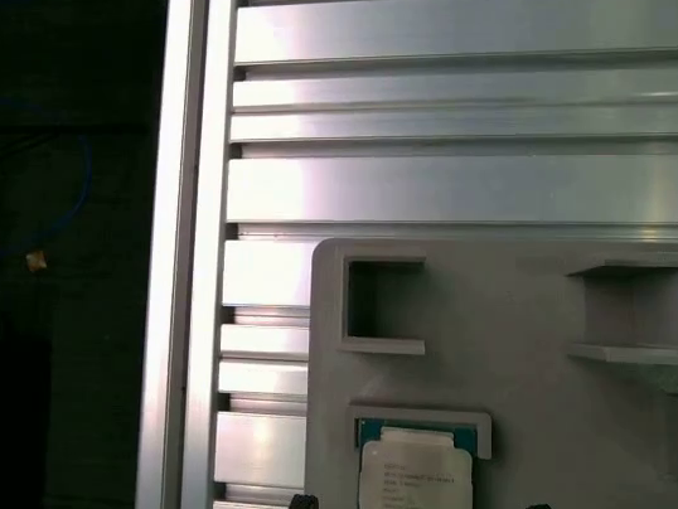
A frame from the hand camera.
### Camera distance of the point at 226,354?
22.8 centimetres.

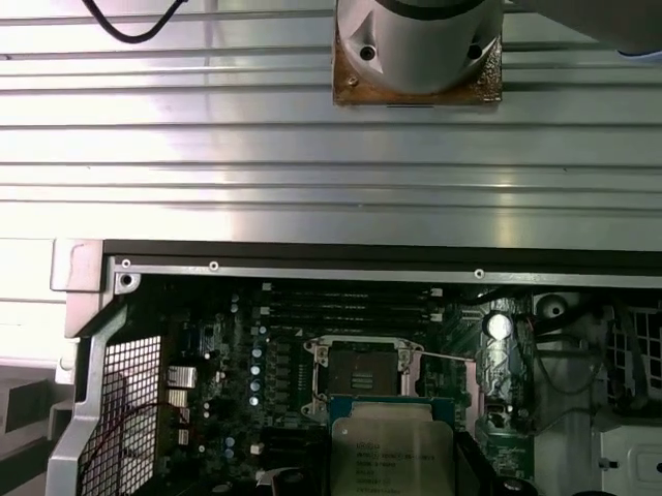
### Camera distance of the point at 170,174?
39.4 centimetres.

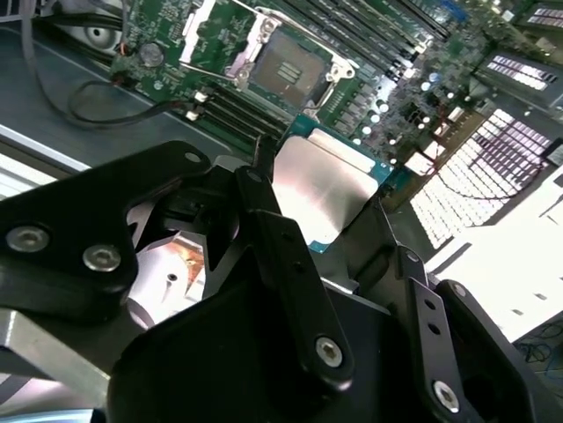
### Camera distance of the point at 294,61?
30.9 centimetres.

